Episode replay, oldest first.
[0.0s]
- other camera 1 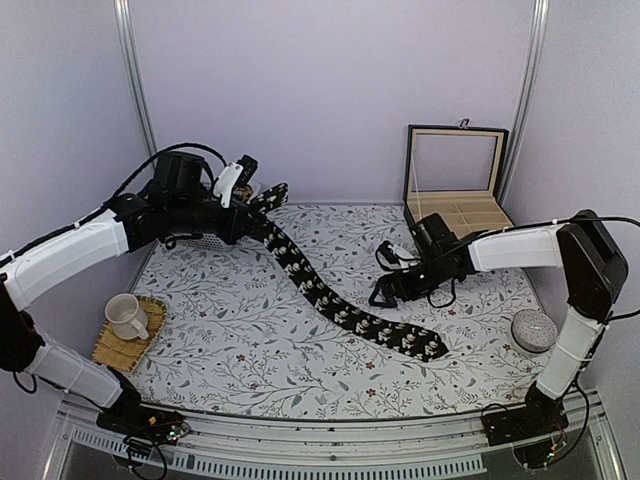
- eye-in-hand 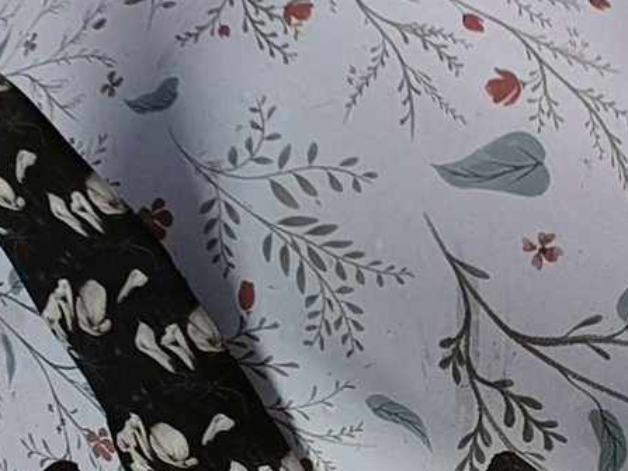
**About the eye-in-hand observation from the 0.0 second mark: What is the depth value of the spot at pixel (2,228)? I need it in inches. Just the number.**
5.4

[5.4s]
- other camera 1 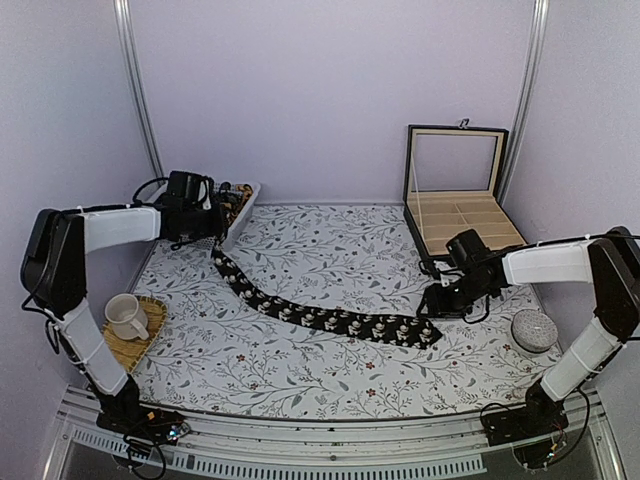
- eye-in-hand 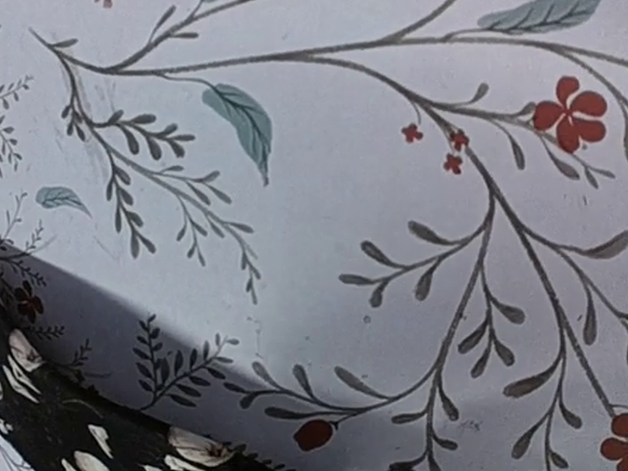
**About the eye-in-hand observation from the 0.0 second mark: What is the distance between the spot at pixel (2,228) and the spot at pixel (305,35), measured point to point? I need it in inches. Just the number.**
4.9

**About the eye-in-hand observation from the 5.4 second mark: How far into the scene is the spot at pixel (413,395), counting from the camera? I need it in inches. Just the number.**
4.1

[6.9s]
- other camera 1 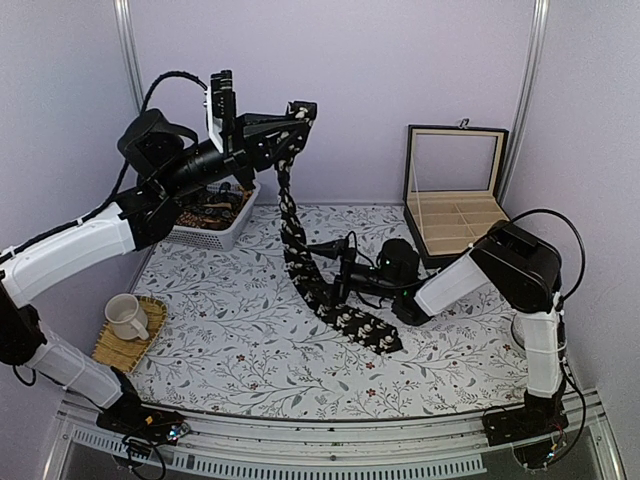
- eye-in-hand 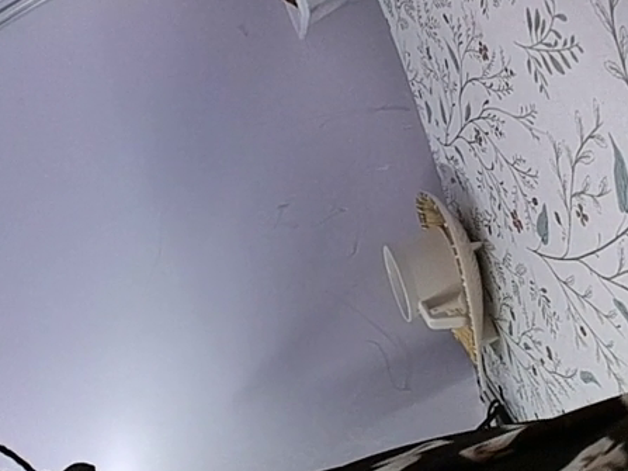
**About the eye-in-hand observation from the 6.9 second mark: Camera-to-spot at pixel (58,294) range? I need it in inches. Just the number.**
26.0

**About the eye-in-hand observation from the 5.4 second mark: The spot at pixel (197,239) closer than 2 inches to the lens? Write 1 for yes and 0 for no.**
0

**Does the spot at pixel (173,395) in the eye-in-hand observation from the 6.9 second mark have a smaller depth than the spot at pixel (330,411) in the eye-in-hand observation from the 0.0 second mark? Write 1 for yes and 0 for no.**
0

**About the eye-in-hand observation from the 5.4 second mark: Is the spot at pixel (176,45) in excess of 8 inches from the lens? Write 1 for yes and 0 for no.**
0

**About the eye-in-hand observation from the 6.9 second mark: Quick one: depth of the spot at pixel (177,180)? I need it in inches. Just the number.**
25.1

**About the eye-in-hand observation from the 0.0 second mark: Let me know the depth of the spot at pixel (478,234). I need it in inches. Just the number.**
5.2

